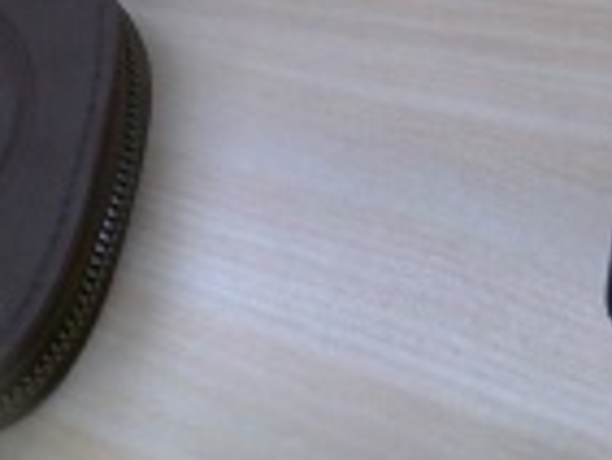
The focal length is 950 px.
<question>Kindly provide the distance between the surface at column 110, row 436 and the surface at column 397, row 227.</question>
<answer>6.7 centimeters</answer>
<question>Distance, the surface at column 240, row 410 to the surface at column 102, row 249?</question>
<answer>3.9 centimeters</answer>
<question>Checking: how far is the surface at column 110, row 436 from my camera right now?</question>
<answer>17.9 centimeters</answer>
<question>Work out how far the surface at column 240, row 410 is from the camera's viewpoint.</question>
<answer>17.7 centimeters</answer>
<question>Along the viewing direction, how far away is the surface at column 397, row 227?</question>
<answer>18.4 centimeters</answer>
